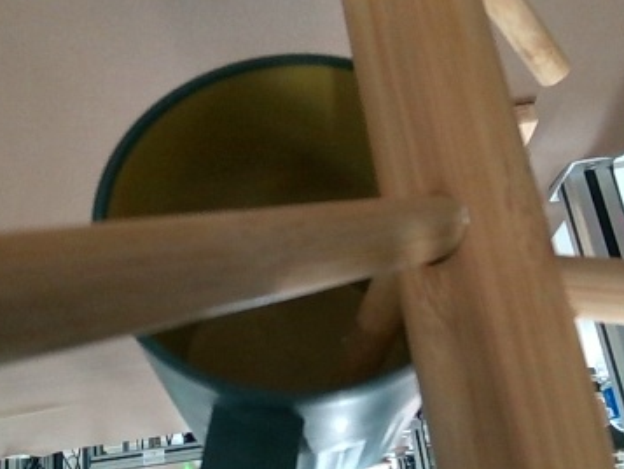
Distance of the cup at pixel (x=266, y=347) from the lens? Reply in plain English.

Estimated at 148 mm.

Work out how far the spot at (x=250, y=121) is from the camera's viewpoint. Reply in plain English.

Approximately 162 mm.

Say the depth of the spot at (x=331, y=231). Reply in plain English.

Its depth is about 84 mm.

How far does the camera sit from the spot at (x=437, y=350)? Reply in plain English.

97 mm.

